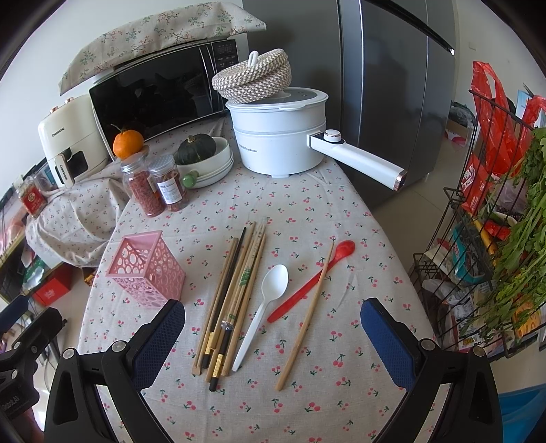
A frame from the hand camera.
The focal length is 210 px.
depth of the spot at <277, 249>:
0.346 m.
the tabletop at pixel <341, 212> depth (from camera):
0.394 m.
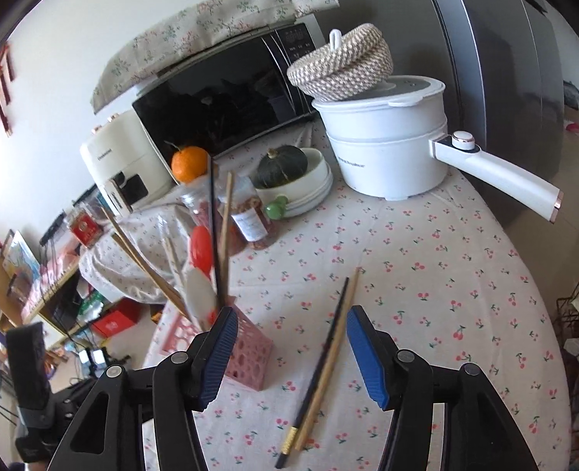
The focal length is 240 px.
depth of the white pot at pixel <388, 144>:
0.300 m.
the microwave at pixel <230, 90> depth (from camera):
0.461 m.
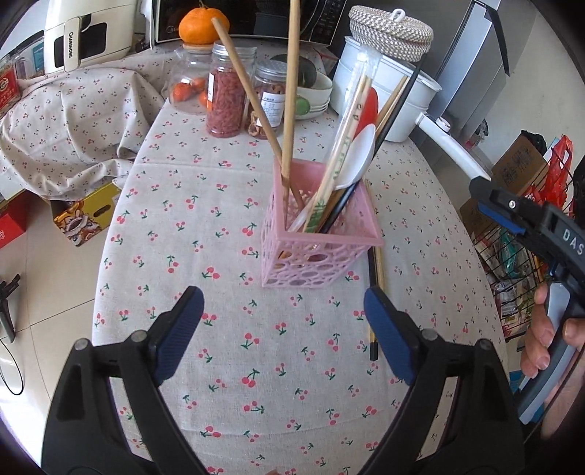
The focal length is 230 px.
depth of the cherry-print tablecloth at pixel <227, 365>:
0.164 m.
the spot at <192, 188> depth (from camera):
0.254 m.
